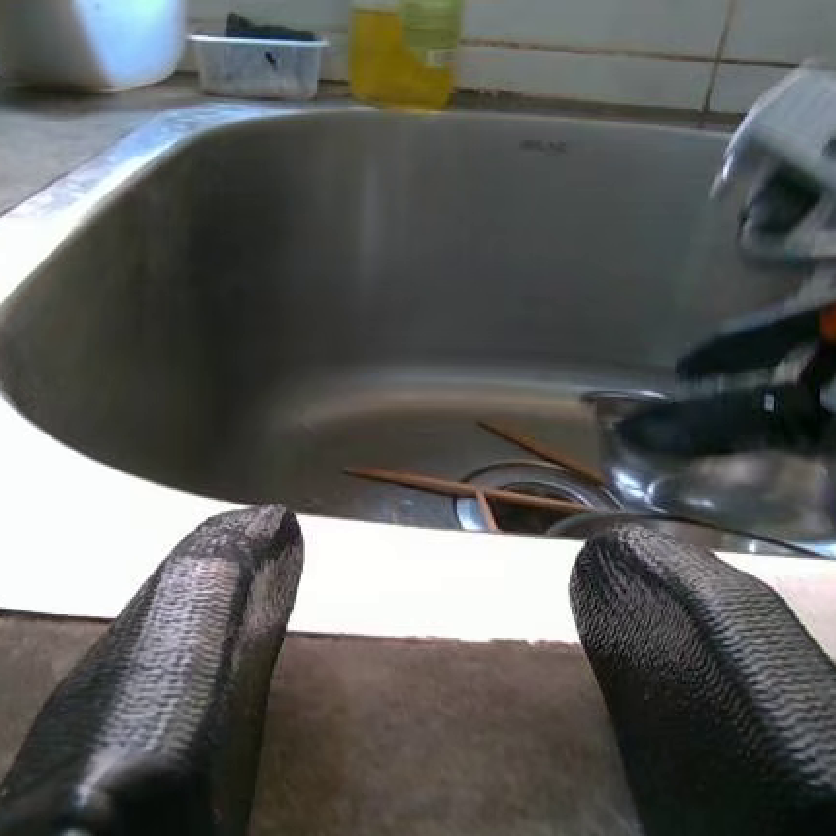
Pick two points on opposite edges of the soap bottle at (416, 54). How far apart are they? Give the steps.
Physical size ≈ 6.5 cm
Edge pixels: (350, 54), (455, 54)
Size in the image = 455 - 350 = 105 px
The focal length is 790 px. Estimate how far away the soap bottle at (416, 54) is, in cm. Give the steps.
Distance = focal length · physical size / size in the image = 790 · 6.5 / 105 = 48.9 cm
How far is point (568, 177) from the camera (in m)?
0.521
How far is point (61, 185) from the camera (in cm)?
30.0
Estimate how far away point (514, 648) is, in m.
0.106
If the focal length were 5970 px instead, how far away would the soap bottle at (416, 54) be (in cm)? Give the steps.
Distance = focal length · physical size / size in the image = 5970 · 6.5 / 105 = 369.6 cm
